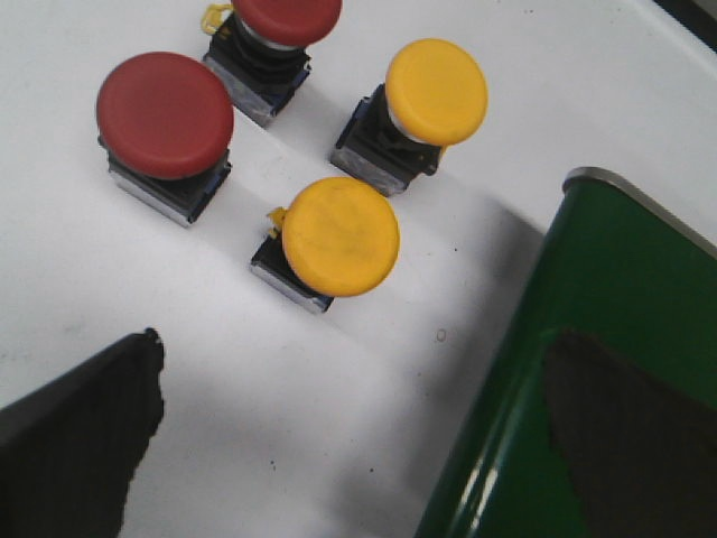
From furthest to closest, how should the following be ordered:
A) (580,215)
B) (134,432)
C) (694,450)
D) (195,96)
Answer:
1. (580,215)
2. (195,96)
3. (134,432)
4. (694,450)

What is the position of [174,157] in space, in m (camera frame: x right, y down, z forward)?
(-0.054, -0.025, 0.159)

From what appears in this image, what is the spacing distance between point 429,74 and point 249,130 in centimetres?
9.2

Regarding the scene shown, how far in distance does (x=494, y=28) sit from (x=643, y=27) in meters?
0.102

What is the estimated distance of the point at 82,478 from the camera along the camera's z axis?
0.257 ft

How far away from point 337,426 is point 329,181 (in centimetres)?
11.4

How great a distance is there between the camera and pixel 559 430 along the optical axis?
0.101m

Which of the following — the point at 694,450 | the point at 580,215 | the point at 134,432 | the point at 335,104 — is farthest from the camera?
the point at 335,104

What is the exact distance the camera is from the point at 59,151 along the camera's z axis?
220 mm

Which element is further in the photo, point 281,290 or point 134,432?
point 281,290

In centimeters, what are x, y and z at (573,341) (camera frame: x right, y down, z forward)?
(3.8, 1.8, 9.9)

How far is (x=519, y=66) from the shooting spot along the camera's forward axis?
0.296 m

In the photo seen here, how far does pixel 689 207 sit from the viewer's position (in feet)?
1.028

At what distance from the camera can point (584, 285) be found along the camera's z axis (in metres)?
0.200

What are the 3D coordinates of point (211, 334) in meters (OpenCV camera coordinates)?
(-0.060, 0.037, 0.224)

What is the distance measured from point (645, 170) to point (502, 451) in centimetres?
20.3

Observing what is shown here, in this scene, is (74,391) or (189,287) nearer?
(74,391)

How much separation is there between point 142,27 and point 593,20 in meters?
0.243

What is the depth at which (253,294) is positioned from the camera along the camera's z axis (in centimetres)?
23.3

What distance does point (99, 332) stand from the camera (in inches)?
8.37

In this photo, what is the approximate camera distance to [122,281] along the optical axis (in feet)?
0.716

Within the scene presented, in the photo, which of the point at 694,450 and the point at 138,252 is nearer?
the point at 694,450

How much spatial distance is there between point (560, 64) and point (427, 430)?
0.208m
